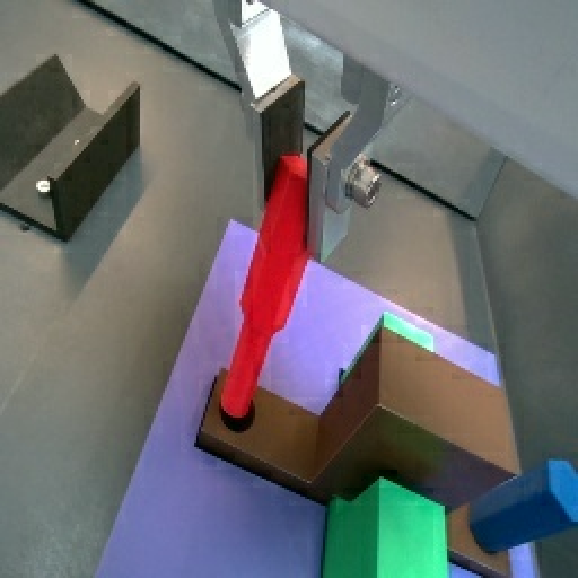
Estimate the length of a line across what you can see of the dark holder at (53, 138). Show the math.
True size ≈ 12.4 cm
Edges: (34, 224), (78, 94)
Size in the image = √((78 - 34)² + (224 - 94)²) = 137 px
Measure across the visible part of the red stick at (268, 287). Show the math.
True size ≈ 2.1 cm
Edges: (248, 282), (293, 295)
Size in the image = √((293 - 248)² + (295 - 282)²) = 47 px
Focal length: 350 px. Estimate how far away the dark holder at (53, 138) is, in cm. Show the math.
Depth = focal length × true size / size in the image = 350 × 12.4 / 137 = 31.7 cm
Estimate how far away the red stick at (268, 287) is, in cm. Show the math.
Depth = focal length × true size / size in the image = 350 × 2.1 / 47 = 15.6 cm
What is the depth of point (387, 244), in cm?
40.1
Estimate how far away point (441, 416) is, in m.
0.136
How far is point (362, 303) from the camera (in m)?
0.269
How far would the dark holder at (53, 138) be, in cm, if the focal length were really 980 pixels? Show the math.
Depth = focal length × true size / size in the image = 980 × 12.4 / 137 = 88.7 cm
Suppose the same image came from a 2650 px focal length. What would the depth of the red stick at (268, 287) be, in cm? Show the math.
Depth = focal length × true size / size in the image = 2650 × 2.1 / 47 = 118.4 cm
